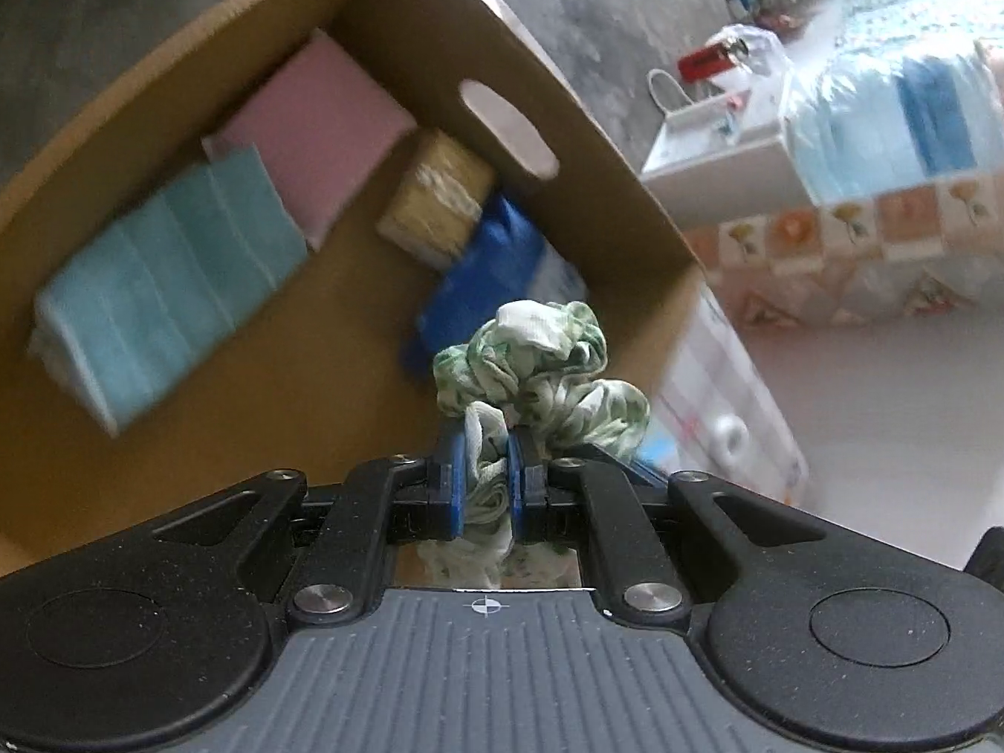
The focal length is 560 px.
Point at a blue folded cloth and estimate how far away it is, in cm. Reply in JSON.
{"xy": [487, 270], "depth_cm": 31.3}
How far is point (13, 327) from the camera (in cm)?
18.5
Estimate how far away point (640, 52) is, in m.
1.178
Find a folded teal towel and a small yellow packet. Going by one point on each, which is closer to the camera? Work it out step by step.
Folded teal towel: pixel (168, 278), depth ~ 23.6 cm
Small yellow packet: pixel (435, 196), depth ~ 31.9 cm
Compare the depths: 23.6 < 31.9
Closer: folded teal towel
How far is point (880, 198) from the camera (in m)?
0.619
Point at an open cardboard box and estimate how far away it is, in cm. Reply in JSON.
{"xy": [584, 144], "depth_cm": 30.1}
